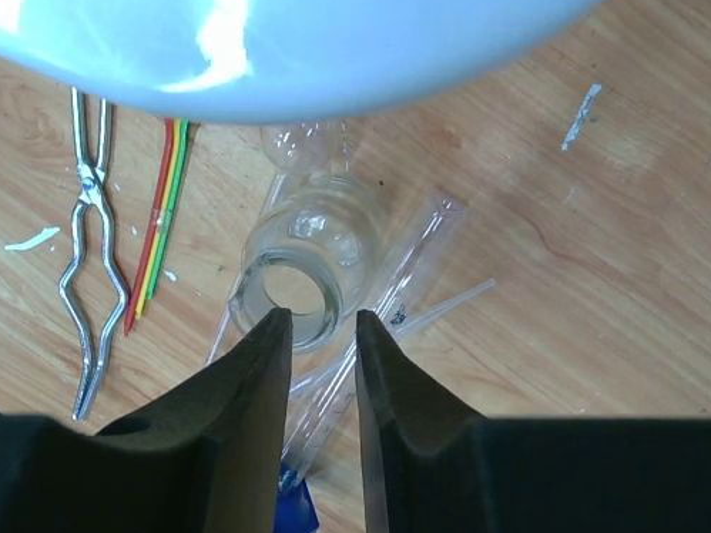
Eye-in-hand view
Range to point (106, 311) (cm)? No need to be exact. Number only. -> 27
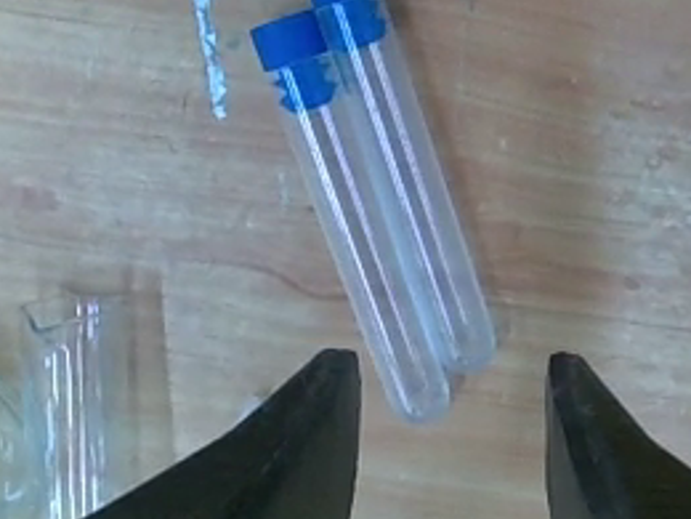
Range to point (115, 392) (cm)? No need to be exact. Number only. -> 23
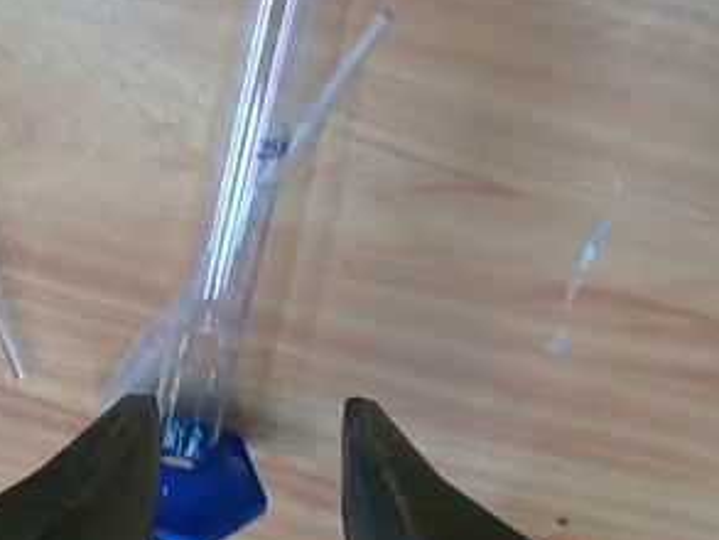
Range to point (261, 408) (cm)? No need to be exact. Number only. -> 30
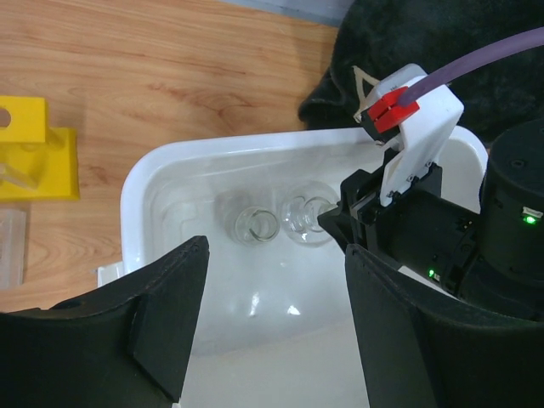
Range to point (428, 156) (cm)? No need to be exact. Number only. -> 22
